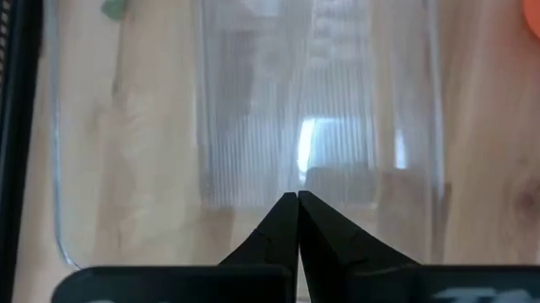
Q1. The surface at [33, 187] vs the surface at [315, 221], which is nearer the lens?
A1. The surface at [315, 221], by the look of it.

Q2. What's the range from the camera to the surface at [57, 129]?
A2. 10.9 inches, roughly.

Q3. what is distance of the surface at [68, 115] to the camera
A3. I'd say 10.7 inches.

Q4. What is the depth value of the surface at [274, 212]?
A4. That's 3.4 inches.

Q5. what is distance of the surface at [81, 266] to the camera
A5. The camera is 10.4 inches from the surface at [81, 266].

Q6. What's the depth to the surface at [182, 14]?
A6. Estimated at 9.1 inches.

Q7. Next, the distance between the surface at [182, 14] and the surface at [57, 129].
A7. Just about 6.3 inches.

